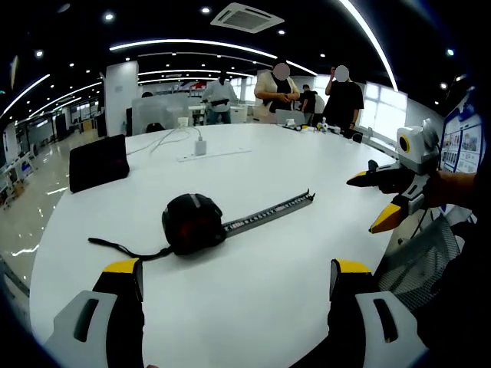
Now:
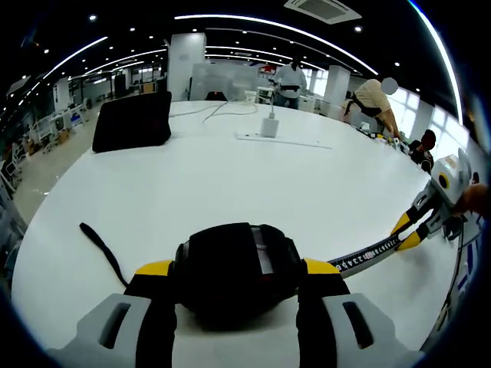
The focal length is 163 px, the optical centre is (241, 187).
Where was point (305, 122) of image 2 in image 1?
[229, 134]
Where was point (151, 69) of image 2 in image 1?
[88, 104]
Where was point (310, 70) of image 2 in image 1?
[239, 79]
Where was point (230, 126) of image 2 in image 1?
[171, 153]
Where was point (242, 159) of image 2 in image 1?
[184, 175]
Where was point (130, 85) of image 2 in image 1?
[70, 125]
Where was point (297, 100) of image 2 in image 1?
[228, 112]
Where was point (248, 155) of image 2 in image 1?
[188, 171]
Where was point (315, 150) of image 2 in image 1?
[238, 156]
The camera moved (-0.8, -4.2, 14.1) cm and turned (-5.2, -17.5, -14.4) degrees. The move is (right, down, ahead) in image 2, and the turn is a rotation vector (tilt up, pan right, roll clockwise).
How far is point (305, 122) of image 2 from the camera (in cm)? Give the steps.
Same point in image 1: (229, 134)
Lens distortion: too large to triangulate
Depth by eye ≈ 70.4 cm
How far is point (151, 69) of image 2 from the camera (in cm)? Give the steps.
Same point in image 1: (88, 104)
Lens distortion: too large to triangulate
Depth by eye ≈ 364.0 cm
